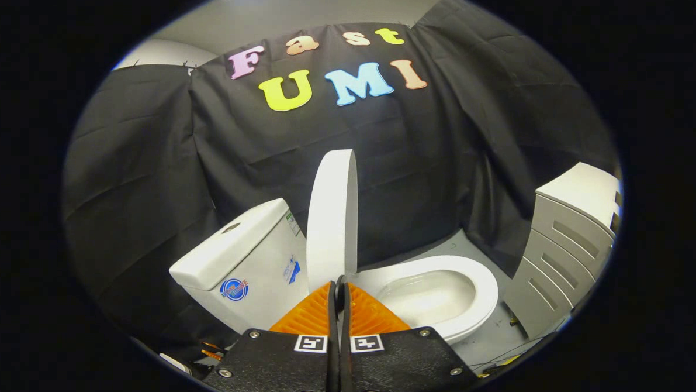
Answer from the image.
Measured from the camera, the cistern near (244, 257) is 25.0 cm away.
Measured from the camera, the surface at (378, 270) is 50.0 cm away.
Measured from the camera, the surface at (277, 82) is 97.4 cm away.
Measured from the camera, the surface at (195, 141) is 83.9 cm away.
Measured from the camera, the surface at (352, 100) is 105.6 cm away.
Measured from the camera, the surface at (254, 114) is 95.9 cm away.
